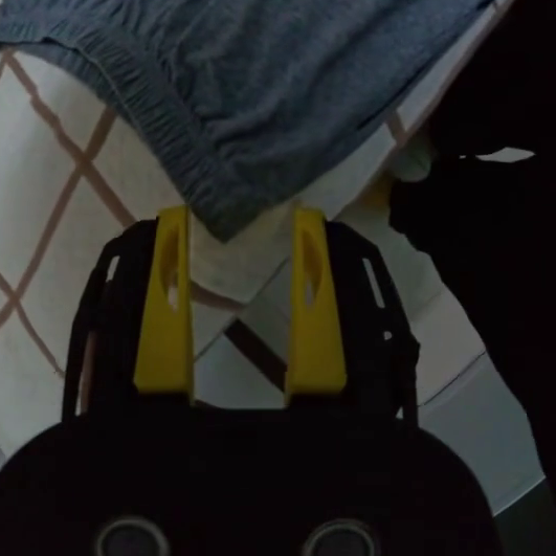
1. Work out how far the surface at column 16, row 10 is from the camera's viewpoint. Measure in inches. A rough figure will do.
about 7 inches
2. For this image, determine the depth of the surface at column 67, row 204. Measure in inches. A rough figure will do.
about 10 inches
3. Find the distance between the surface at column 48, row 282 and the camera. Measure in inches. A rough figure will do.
about 11 inches
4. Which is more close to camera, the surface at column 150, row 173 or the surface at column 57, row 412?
the surface at column 150, row 173
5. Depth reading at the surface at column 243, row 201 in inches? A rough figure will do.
about 9 inches
